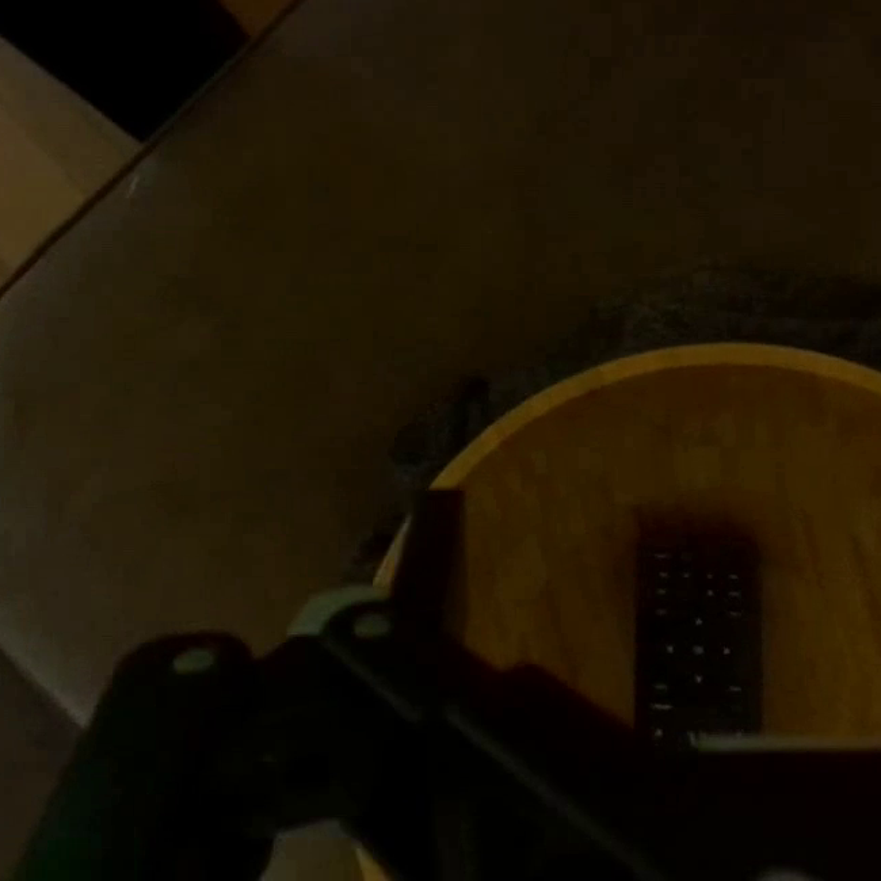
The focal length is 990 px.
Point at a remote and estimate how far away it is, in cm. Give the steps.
Location: (698, 622)
Opposite edges: (636, 634), (762, 634)
Size in pixels = 762 - 636 = 126 px
True size ≈ 5.5 cm
Distance from the camera = focal length * true size / size in pixels = 990 * 5.5 / 126 = 43.2 cm
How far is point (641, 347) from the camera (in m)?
0.459
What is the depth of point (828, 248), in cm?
55.5
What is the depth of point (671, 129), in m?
0.569
